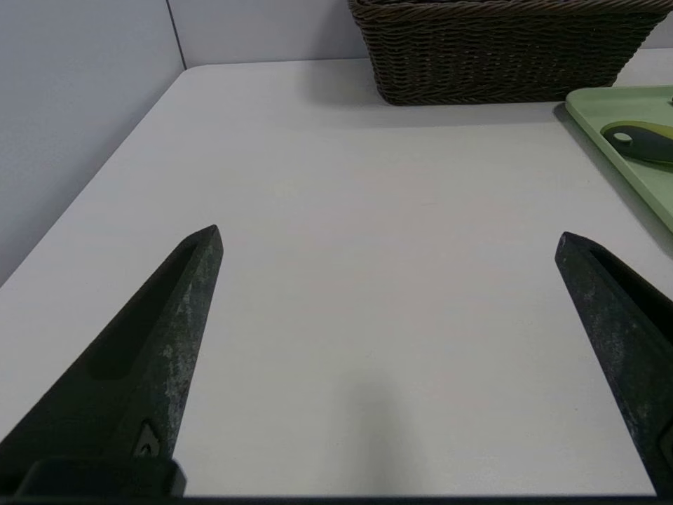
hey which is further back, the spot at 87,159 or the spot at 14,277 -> the spot at 87,159
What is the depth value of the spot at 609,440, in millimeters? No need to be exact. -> 185 millimeters
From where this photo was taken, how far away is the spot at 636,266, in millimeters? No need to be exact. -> 262 millimeters
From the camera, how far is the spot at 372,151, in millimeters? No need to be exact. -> 393 millimeters
